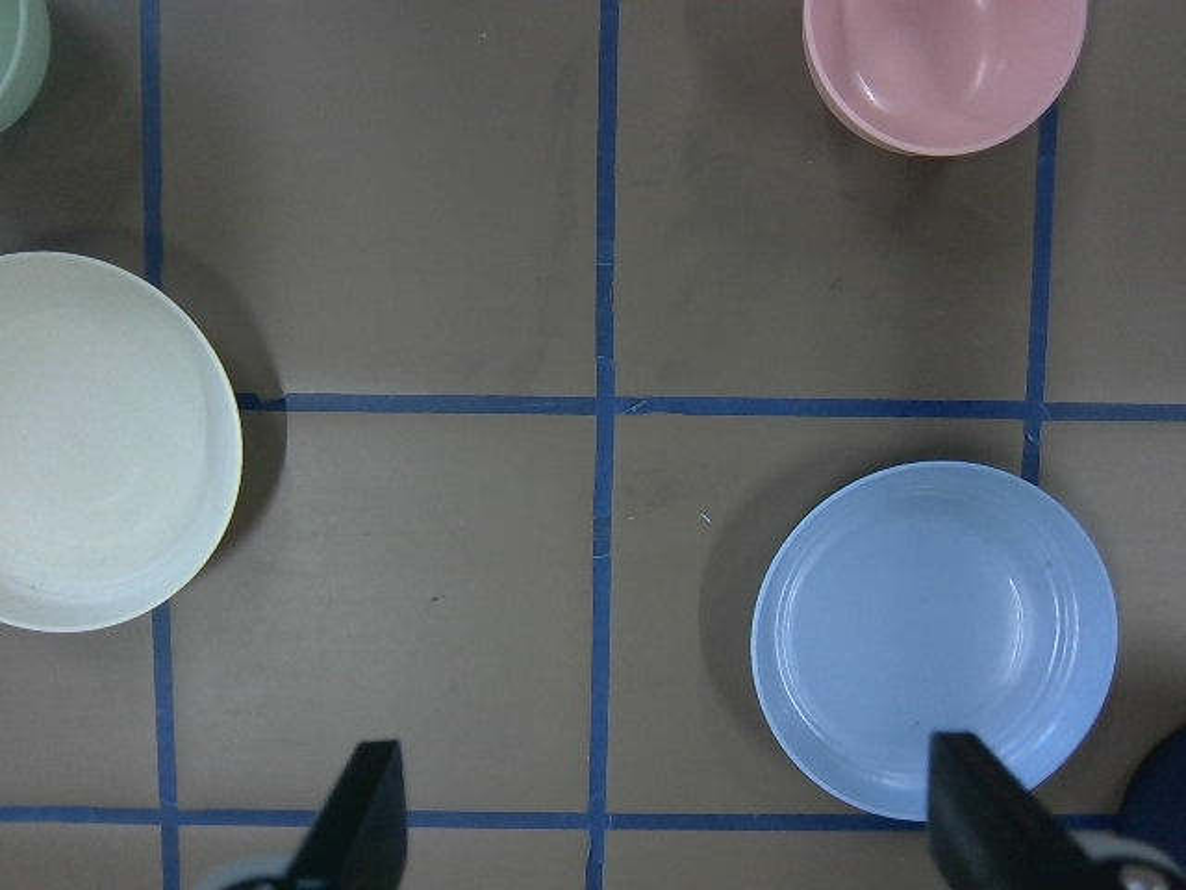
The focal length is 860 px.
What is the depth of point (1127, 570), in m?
0.49
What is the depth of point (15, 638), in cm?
48.2
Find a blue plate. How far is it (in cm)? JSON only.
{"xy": [936, 597], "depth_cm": 48.4}
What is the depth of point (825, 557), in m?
0.48
